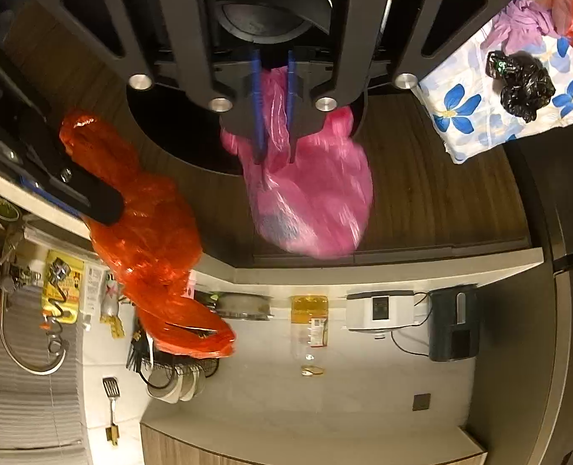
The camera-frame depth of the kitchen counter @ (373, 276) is 65.2 centimetres.
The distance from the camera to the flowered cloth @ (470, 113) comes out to 26.9 centimetres.
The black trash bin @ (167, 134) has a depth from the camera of 26.3 centimetres.
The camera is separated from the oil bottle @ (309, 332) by 97.4 centimetres.
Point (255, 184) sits 12.1 centimetres from the camera.
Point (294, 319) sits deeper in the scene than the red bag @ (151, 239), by 90.7 centimetres.
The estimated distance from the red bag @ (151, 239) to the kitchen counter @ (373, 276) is 62.4 centimetres.
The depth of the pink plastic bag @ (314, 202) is 12.1 centimetres.
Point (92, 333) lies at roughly 73.2 centimetres from the camera.
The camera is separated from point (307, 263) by 72.4 centimetres.
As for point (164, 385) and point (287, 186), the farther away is point (164, 385).
